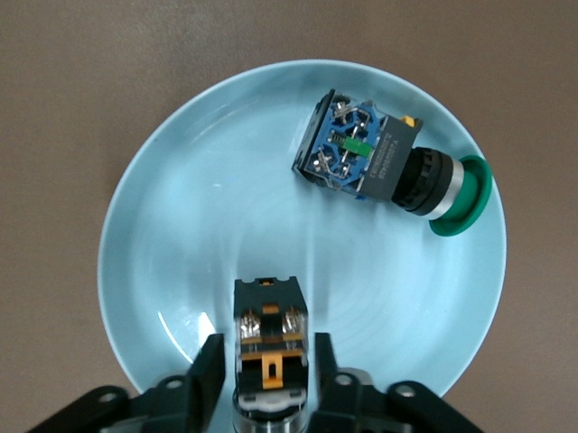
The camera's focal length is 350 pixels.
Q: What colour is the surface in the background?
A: Brown
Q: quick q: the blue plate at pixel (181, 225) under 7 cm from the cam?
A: No
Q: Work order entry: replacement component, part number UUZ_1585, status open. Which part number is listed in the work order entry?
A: The part number listed is UUZ_1585.
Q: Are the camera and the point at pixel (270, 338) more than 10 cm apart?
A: Yes
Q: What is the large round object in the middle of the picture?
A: It is a plate.
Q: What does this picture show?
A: A robot gripper reaches over a round dish holding electrical push-button switch parts on a brown surface.
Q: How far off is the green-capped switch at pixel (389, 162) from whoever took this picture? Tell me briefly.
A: About 13.8 cm from the camera.
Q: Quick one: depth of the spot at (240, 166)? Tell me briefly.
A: Close to 15.9 cm.
